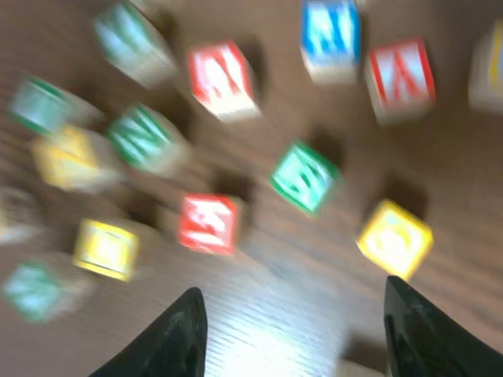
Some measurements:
Between the blue block located at [331, 22] and the cube located at [396, 237], which object is the closer one to the gripper's fingertips?

cube

Is the green block located at [305, 174] positioned to the left of the end effector? (Y/N)

N

Is 7cm forward too far, in the sense that the gripper's fingertips would go past the green block located at [305, 174]? (Y/N)

N

In the camera image, is the green block located at [305, 174] up or down from the blue block located at [331, 22]?

down

